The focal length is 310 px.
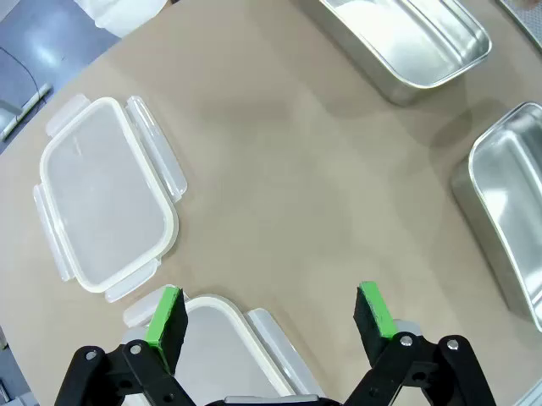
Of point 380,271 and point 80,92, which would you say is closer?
point 380,271

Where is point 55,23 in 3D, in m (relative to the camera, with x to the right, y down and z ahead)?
(-1.441, -1.236, 1.413)

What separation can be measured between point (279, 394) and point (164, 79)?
31.8cm

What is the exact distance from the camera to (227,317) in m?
0.246

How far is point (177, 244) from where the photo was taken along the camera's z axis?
26.0cm

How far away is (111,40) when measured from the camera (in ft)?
4.300

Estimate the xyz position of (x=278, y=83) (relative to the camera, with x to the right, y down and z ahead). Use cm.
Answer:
(0.7, -11.5, 26.8)

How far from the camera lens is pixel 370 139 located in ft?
0.829

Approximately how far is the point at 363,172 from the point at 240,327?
6.52 inches

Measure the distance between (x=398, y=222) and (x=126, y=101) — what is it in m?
0.288

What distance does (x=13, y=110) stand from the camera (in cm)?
123.3

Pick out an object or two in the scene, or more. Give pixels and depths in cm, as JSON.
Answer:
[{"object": "plastic lid", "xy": [222, 342], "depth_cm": 24.5}]

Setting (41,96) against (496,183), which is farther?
(41,96)

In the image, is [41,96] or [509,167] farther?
[41,96]

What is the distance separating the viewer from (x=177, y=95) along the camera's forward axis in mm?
278

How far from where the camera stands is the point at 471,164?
0.185 metres

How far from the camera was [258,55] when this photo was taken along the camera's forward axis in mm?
274

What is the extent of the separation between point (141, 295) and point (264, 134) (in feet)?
0.607
